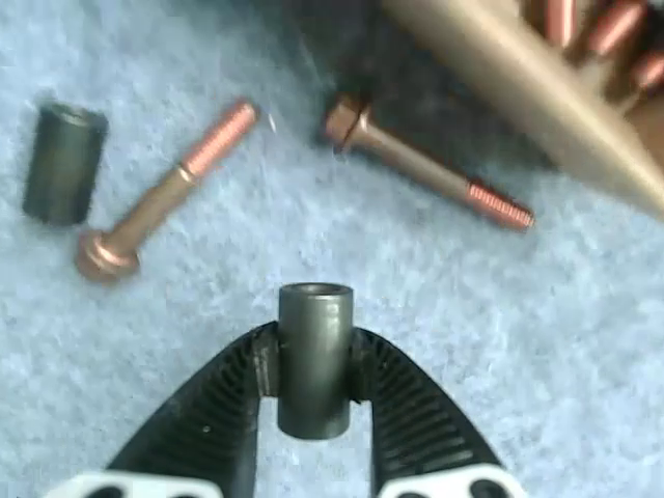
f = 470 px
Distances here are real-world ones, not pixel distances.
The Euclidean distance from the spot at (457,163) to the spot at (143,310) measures 12 cm.
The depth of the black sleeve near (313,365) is 11 cm.
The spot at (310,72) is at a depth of 14 cm.
